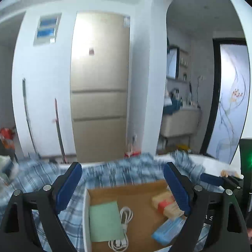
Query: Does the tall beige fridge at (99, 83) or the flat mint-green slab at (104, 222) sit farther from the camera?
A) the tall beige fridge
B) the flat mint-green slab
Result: A
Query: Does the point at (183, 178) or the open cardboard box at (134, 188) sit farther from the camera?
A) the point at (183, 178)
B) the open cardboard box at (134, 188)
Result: B
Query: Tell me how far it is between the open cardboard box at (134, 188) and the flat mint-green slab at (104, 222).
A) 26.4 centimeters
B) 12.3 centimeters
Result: B
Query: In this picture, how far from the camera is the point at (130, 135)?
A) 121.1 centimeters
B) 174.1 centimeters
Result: B
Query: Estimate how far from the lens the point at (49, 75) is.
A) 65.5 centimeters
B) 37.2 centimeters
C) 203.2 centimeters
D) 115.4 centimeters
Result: D
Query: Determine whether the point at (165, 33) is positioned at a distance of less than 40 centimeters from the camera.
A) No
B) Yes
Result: A
